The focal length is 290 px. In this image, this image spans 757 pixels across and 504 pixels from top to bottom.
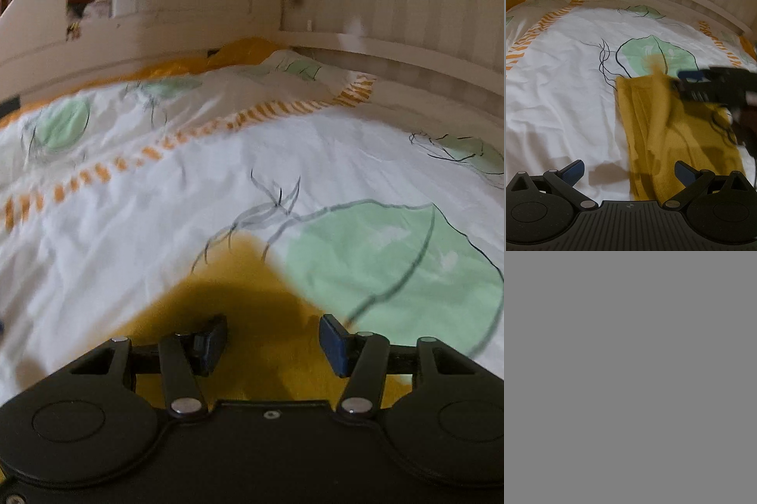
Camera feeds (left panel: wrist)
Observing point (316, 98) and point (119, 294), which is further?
point (316, 98)

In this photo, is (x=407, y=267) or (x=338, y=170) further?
(x=338, y=170)

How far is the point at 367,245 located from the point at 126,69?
87.4cm

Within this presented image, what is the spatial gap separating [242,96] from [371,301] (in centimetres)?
58.6

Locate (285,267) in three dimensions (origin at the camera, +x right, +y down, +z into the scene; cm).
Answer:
(3.0, 1.4, 25.6)

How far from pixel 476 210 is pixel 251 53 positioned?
0.935 metres

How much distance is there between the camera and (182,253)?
0.264 meters

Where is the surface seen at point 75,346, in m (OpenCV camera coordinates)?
(-0.133, 0.070, 0.179)

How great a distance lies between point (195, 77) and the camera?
0.653m

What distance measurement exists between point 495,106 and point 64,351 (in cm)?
108.6

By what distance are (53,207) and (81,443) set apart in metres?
0.392

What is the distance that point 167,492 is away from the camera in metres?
0.034

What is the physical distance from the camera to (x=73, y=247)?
26.6cm

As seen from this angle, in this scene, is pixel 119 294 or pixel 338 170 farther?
pixel 338 170

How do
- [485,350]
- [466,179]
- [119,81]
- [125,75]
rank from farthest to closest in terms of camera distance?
[125,75] → [119,81] → [466,179] → [485,350]

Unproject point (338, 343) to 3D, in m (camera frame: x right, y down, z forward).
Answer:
(0.032, 0.034, 0.099)

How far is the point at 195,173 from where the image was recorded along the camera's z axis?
383 mm

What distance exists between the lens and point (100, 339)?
0.615 feet

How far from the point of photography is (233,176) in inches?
14.70

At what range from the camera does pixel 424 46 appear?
0.635m

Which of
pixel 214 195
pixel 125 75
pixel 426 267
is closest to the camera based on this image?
pixel 426 267

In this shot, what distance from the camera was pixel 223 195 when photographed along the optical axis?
0.342 meters

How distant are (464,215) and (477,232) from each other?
37mm
